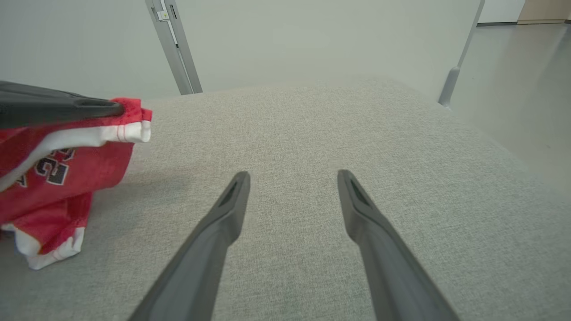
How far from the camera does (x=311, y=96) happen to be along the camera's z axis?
1.238 ft

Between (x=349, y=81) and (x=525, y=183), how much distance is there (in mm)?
308

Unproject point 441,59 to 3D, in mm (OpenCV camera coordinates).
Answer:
(592, -377, 807)

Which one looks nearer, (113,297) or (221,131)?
(113,297)

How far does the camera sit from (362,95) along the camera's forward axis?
370 mm

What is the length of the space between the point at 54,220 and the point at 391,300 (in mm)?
245

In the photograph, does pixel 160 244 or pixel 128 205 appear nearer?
pixel 160 244

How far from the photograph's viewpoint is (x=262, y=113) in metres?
0.330

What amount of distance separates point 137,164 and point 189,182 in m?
0.078

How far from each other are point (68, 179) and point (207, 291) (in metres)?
0.185

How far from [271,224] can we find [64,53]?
2.774 ft

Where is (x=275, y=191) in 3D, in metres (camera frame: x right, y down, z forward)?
(-0.009, 0.031, 0.214)

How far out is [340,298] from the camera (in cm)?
15.2

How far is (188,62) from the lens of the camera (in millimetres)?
695

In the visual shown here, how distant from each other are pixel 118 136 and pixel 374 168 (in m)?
0.234

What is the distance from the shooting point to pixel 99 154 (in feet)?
0.597

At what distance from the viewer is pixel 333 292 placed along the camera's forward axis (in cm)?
15.4

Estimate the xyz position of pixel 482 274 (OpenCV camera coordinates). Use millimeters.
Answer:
(148, 86, 157)

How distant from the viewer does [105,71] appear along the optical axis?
659 mm

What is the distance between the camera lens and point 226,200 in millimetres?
89

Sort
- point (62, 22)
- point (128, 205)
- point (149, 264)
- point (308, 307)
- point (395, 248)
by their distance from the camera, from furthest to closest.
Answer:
point (62, 22) → point (128, 205) → point (149, 264) → point (308, 307) → point (395, 248)

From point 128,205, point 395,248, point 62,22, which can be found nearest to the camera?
point 395,248

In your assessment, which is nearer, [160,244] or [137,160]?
[160,244]
